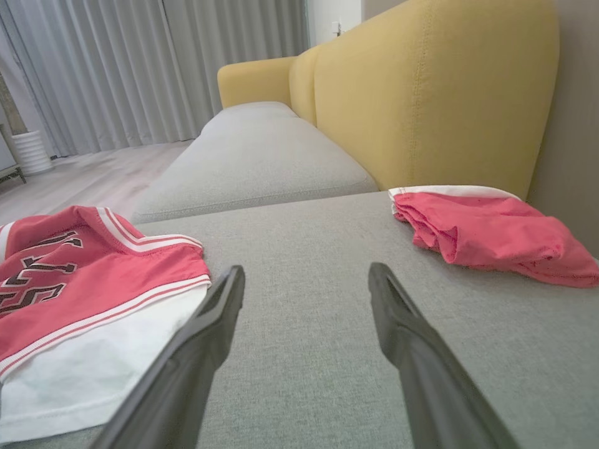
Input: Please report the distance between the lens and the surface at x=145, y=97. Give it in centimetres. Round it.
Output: 339 centimetres
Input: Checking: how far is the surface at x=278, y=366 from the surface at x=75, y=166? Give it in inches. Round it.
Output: 138 inches
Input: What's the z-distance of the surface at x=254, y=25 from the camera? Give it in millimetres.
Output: 3288 millimetres
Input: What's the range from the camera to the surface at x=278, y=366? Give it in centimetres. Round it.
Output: 20 centimetres
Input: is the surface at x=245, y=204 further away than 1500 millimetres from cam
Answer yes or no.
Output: no
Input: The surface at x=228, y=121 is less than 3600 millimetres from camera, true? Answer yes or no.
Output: yes
